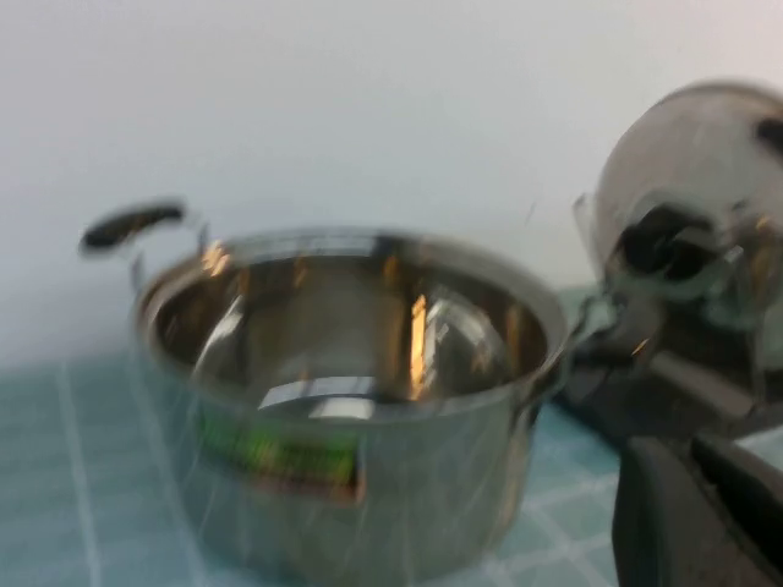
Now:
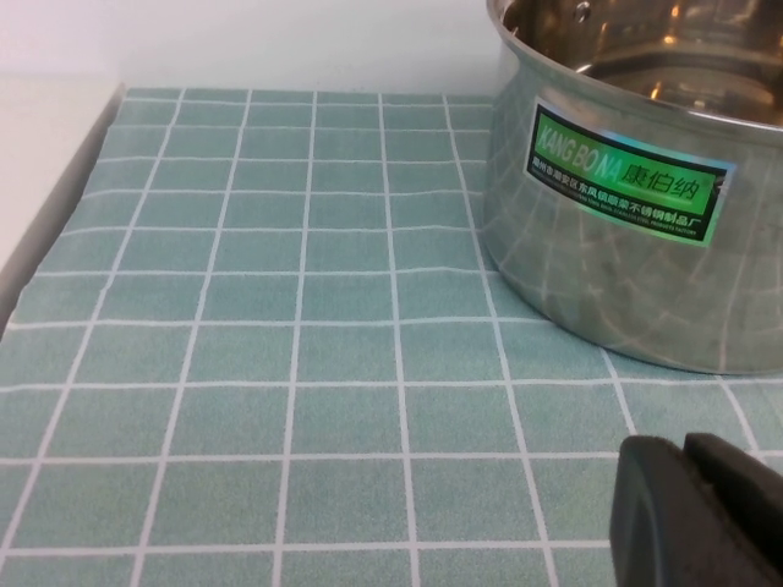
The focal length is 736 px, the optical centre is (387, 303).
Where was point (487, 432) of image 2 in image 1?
out of view
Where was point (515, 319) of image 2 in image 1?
[221, 584]
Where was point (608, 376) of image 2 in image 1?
out of view
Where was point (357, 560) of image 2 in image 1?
out of view
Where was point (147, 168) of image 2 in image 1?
out of view
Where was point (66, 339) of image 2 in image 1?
out of view
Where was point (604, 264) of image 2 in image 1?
[285, 528]
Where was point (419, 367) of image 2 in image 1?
out of view
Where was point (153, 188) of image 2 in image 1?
out of view
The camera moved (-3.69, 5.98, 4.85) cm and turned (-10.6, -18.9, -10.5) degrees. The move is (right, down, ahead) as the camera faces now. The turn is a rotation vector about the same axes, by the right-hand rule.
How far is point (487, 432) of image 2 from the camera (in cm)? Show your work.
In image 1: out of view, so can't triangulate
Estimated depth ≈ 32.2 cm
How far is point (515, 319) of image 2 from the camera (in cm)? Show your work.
In image 1: (221, 584)
Lens distortion: small
With the camera's turn undone = (221, 584) rotated by (10.6, 18.9, 10.5) degrees = (435, 421)
Shift in y = 421 − 319 = 102 px
Pixels from centre = 421 − 303 = 118 px
Depth = (focal length × move down − pixels from centre × move ahead) ÷ shift = (736 × 5.98 − 118 × 4.85) ÷ 102 = (4401.28 − 572.3) ÷ 102 = 3828.98 ÷ 102 = 37.5 cm
